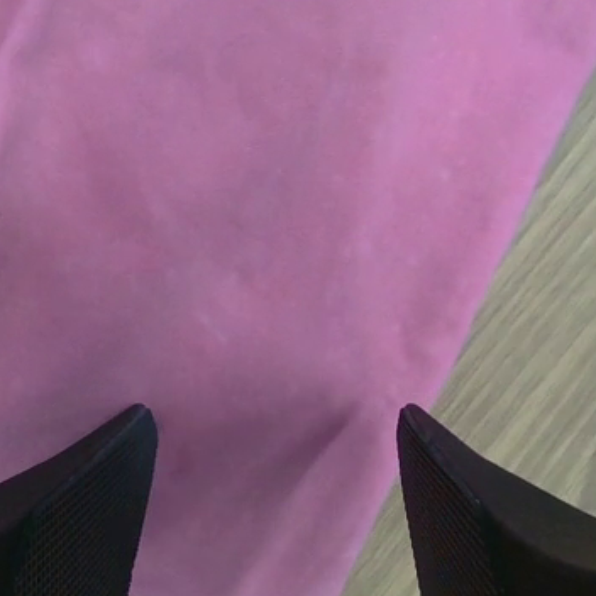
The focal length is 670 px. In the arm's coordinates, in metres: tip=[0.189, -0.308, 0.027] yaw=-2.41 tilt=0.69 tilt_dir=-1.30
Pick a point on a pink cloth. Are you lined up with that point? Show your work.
Pink cloth: at (205, 173)
Spot straight below the gripper: (257, 402)
Offset right in the picture ≈ -0.011 m
Offset up in the picture ≈ 0.053 m
Picture right, in the arm's axes = (cos(yaw), sin(yaw)) = (cos(-2.41), sin(-2.41)) = (-0.744, -0.668)
Picture up, in the arm's axes = (-sin(yaw), cos(yaw)) = (0.668, -0.744)
Move = offset right · picture right + offset up · picture up = -0.011 · (-0.744, -0.668) + 0.053 · (0.668, -0.744) = (0.044, -0.032) m
Target = tip + move = (0.189, -0.308) + (0.044, -0.032) = (0.233, -0.340) m
Distance to move = √(0.044² + (-0.032)²) = 0.054 m
Lined up (within 0.02 m)? 0.054 ≥ 0.02, so no
